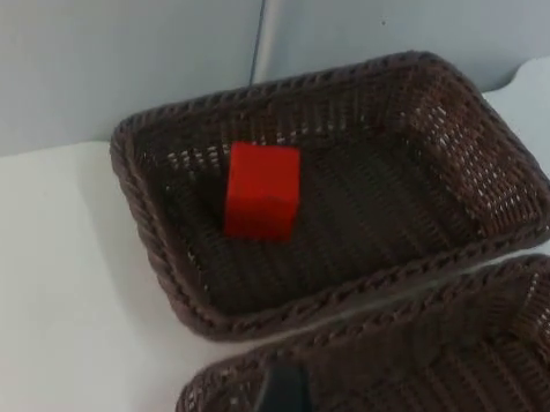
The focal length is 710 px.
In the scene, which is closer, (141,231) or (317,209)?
(141,231)

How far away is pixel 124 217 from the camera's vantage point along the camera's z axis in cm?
53.9

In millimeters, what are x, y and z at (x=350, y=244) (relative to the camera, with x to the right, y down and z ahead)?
(57, 29, 533)

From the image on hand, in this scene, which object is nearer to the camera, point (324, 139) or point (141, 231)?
point (141, 231)

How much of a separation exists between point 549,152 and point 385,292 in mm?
276

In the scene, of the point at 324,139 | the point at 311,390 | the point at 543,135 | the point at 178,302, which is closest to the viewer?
the point at 178,302

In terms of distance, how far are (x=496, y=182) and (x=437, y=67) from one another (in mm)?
107

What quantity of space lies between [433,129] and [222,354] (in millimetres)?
256

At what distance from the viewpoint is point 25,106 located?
519 millimetres

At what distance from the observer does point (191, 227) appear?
20.52 inches

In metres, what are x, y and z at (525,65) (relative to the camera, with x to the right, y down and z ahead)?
(0.242, -0.137, 0.707)

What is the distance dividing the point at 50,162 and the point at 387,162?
0.894 feet

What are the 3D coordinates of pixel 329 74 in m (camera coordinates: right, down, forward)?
(0.043, -0.103, 0.557)

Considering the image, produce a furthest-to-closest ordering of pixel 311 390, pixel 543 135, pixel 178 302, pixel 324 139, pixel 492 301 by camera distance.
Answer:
pixel 543 135 > pixel 324 139 > pixel 492 301 > pixel 311 390 > pixel 178 302

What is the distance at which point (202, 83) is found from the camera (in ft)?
1.86

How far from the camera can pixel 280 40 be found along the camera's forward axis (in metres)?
0.56

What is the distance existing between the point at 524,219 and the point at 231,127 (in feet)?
0.74

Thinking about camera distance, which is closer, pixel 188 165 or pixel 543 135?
pixel 188 165

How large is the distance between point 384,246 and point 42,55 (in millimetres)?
282

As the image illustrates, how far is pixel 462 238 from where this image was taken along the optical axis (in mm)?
551

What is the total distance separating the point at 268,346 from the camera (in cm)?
42.4

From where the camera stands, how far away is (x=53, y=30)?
0.47 m

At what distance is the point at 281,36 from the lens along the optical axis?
1.828ft
